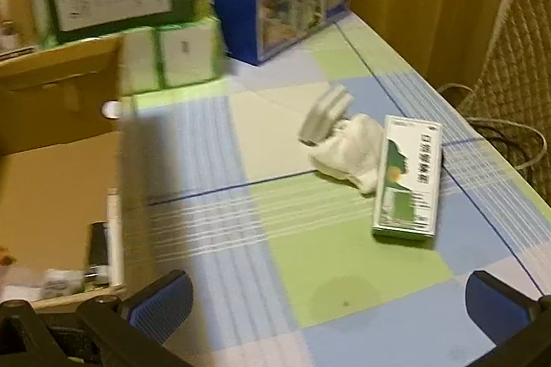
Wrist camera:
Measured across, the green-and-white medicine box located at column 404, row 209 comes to 0.057 m.
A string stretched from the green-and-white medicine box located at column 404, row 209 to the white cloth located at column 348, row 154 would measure 0.086 m.
